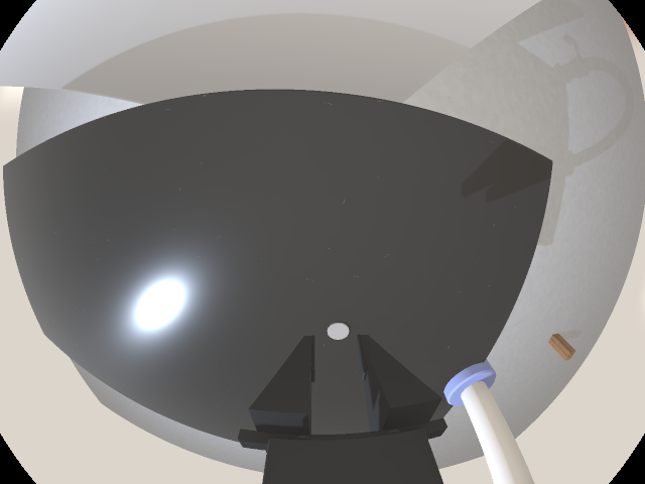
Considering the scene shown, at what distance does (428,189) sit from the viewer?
0.641 feet

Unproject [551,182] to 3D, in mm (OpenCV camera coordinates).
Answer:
(1561, -408, 1001)

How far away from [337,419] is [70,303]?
59.8 cm

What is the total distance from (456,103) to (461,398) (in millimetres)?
1271

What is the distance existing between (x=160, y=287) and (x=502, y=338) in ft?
7.09

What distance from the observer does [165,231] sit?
0.713 feet

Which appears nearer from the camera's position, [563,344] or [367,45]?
[367,45]

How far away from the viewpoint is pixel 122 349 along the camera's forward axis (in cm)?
29.6

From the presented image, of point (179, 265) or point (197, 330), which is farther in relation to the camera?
point (197, 330)

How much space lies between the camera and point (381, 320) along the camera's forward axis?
9.46 inches

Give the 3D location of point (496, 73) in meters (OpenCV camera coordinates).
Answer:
(1.014, -0.985, 0.832)

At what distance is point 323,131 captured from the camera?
0.18m

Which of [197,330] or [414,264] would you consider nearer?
[414,264]

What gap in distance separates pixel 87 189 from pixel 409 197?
41.2cm

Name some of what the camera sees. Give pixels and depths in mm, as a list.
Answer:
- coin (338, 331): 244 mm

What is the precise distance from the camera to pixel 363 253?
0.22m

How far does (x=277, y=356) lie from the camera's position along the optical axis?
26.3 centimetres

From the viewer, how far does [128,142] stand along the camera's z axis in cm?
18.6
